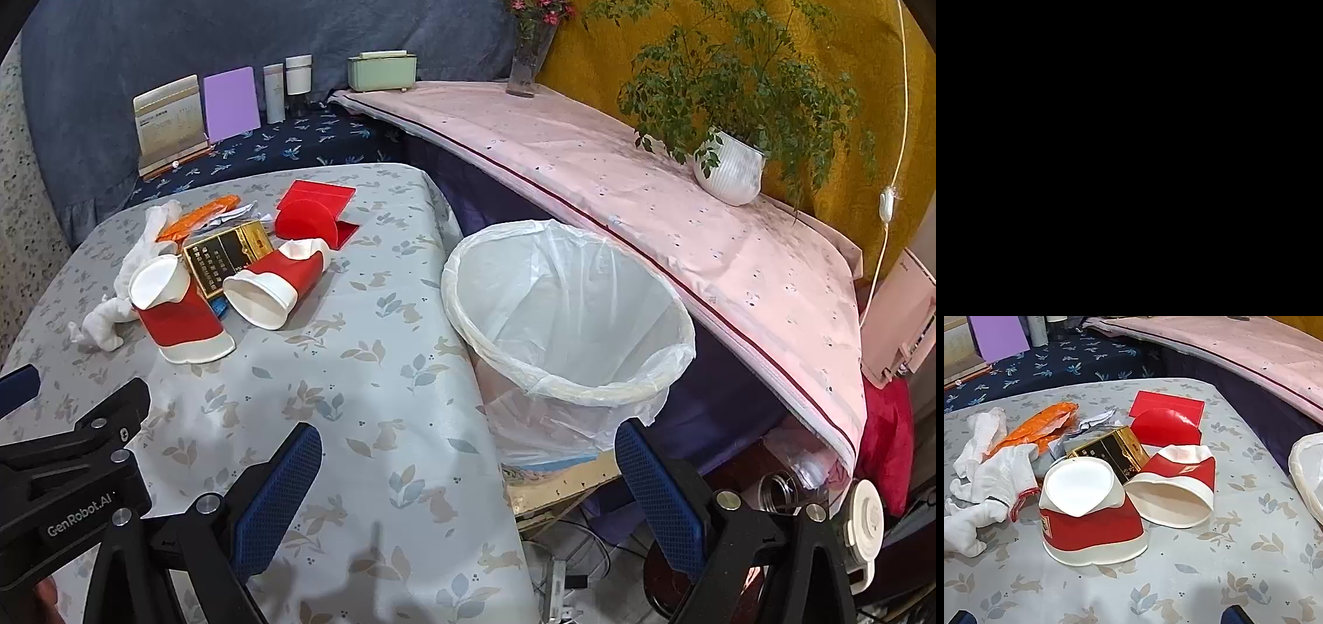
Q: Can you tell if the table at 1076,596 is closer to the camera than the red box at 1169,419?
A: yes
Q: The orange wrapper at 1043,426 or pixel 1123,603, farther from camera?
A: the orange wrapper at 1043,426
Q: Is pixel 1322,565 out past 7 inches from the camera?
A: yes
